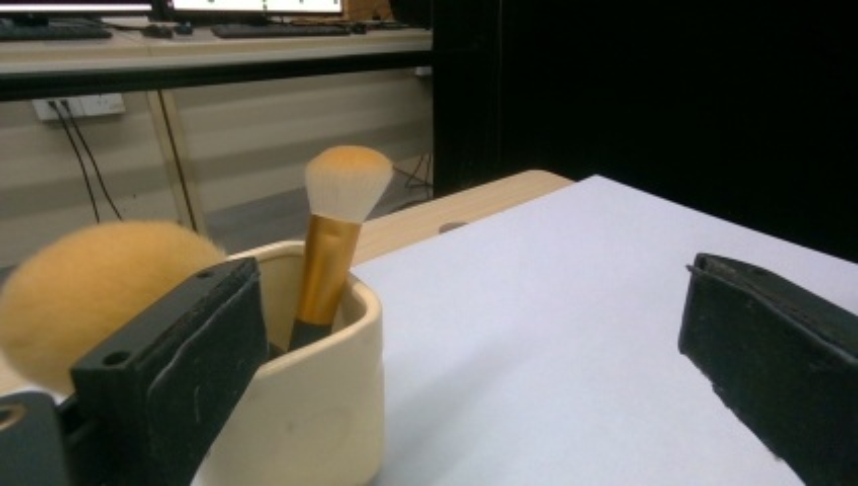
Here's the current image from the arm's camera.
Prompt: how long the gold ferrule seen at 332,235 is, in m?
Response: 0.044 meters

Prompt: Judging by the image, how wide do you think the gold ferrule seen at 332,235 is, in m?
Response: 0.018 meters

Prompt: Quick one: the makeup brush seen at 108,268 or the cup seen at 302,434, which is farther out from the camera?
Response: the cup

Prompt: What's the camera's distance to the gold ferrule seen at 332,235, in m?
Response: 0.183 meters

